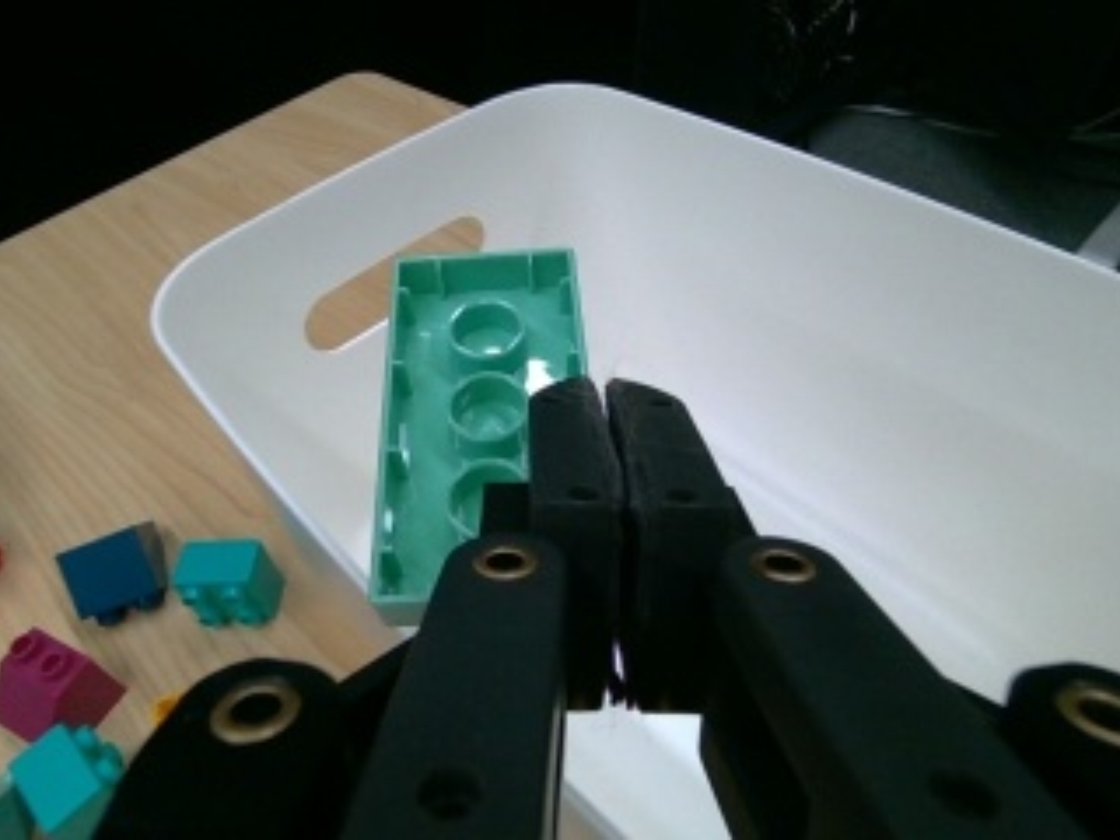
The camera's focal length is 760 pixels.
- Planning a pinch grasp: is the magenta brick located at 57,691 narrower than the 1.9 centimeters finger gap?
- no
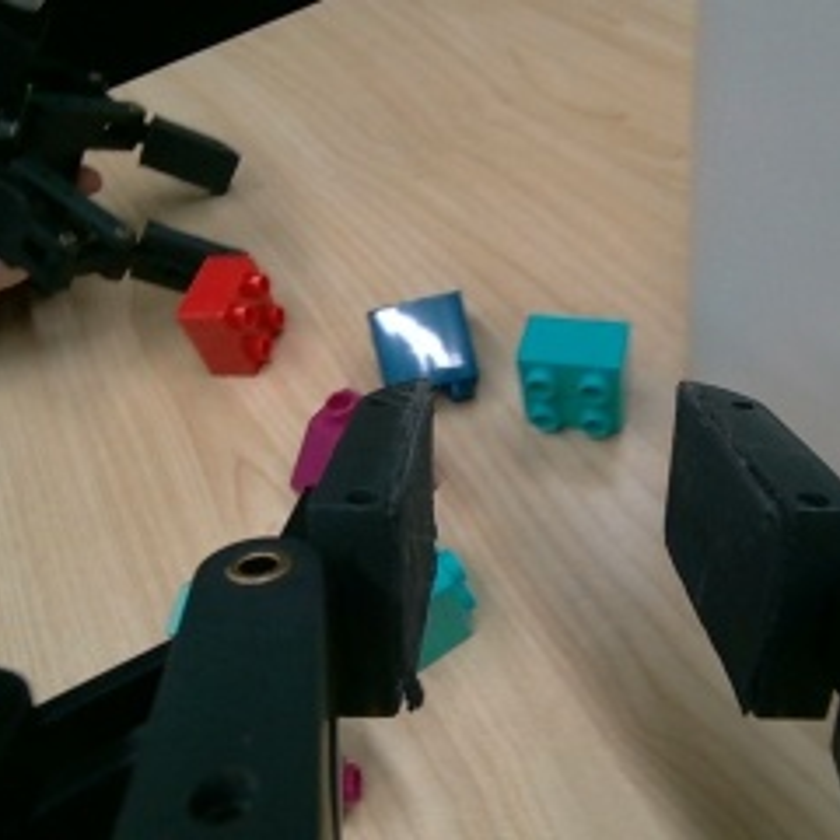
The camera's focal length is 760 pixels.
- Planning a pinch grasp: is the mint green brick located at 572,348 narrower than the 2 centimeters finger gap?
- no
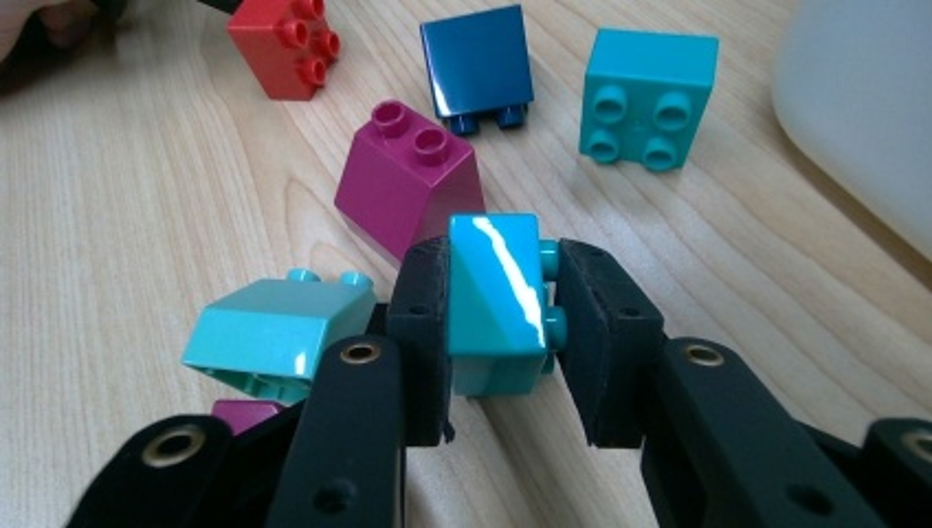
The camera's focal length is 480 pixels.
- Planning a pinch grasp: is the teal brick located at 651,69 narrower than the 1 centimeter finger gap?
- no
